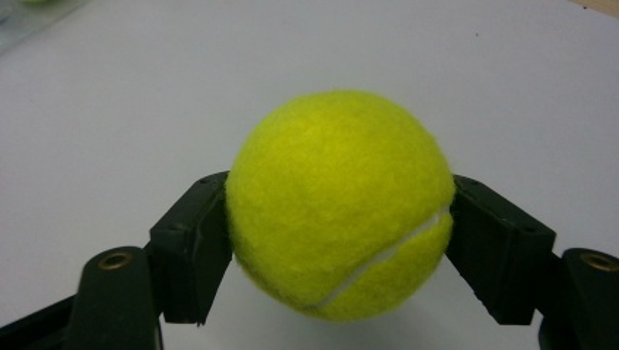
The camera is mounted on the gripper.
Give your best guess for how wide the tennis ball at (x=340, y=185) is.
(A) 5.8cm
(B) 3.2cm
A
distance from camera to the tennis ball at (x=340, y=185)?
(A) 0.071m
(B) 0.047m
A
